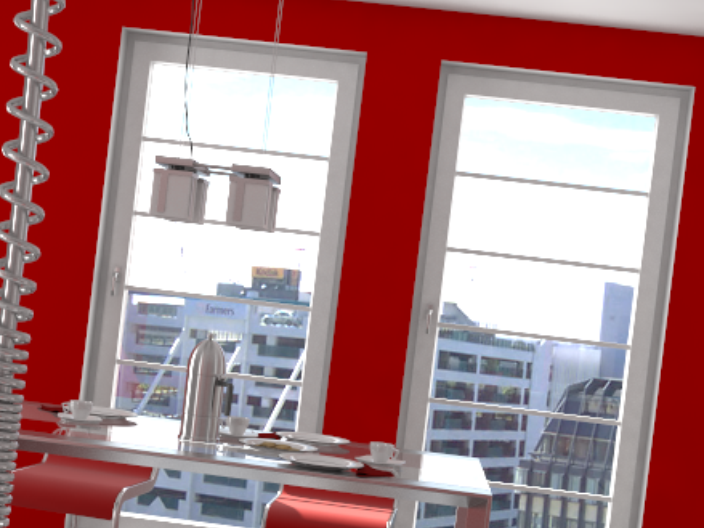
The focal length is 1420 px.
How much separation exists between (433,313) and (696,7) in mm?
1568

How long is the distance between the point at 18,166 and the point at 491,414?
16.1 feet

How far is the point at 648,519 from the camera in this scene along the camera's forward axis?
5632mm

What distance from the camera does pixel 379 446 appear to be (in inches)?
144

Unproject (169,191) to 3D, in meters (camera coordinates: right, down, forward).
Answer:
(-0.47, -0.19, 3.66)

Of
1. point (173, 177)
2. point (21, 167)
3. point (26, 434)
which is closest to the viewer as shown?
point (21, 167)

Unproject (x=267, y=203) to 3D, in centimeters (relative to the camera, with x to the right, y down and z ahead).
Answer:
(-22, -16, 367)

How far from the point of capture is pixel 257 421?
5838 mm

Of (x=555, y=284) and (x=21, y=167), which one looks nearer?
(x=21, y=167)

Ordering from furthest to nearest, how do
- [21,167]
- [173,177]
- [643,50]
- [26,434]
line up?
[643,50], [173,177], [26,434], [21,167]

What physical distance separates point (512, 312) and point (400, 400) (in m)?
0.59

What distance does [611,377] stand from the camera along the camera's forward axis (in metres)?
5.77

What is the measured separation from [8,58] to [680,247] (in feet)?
9.22

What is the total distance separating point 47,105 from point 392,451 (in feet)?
9.04

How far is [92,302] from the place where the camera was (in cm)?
579

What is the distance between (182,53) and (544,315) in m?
1.83

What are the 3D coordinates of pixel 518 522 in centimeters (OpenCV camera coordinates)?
(68, 105, 578)

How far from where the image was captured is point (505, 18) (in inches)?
225

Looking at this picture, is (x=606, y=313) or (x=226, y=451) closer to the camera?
(x=226, y=451)

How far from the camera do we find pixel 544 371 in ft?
19.0

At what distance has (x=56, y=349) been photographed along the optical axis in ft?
18.9

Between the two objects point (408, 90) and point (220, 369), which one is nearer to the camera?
point (220, 369)

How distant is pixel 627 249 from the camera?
228 inches
